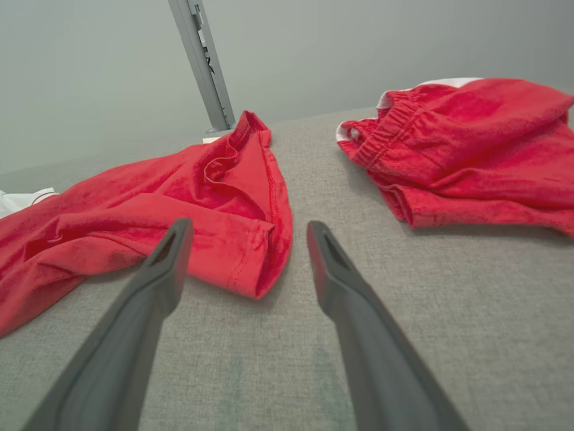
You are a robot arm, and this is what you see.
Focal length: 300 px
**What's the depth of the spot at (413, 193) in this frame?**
Approximately 19.7 cm.

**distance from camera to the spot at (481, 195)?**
Approximately 19.1 cm.

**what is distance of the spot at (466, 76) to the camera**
Approximately 61.9 cm.

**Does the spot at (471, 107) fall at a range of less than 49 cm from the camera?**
Yes.

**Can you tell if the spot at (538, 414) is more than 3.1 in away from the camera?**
Yes.

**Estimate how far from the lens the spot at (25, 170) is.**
Approximately 46.0 cm.

